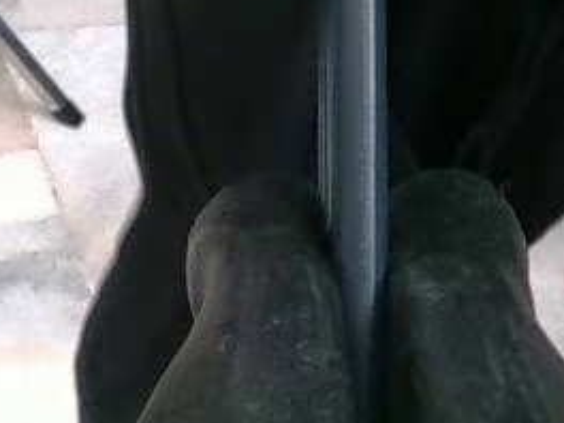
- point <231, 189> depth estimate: 9.5 centimeters
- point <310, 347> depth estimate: 6.4 centimeters
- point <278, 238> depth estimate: 7.8 centimeters
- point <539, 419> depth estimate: 5.9 centimeters
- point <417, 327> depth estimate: 6.7 centimeters
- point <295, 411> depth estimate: 5.9 centimeters
